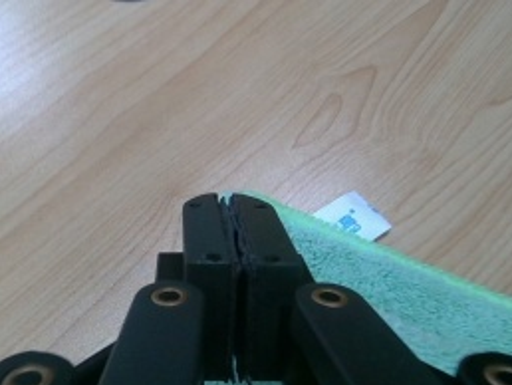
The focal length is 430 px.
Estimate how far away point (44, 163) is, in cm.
17.5
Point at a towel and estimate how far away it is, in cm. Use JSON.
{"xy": [451, 318], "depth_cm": 13.3}
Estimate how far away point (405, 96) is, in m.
0.188
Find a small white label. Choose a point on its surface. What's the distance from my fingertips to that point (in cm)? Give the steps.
Where the fingertips would meet: at (235, 246), depth ≈ 11.2 cm
Small white label: at (350, 213), depth ≈ 16.1 cm
Forward = object depth - fingertip depth = 16.1 - 11.2 = 4.9 cm
Right of the fingertips ≈ 4.8 cm
Down from the fingertips ≈ -1.1 cm
Distance = √(forward² + right² + down²) = √(4.9² + 4.8² + (-1.1)²) = 6.9 cm
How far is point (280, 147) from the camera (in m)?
0.177
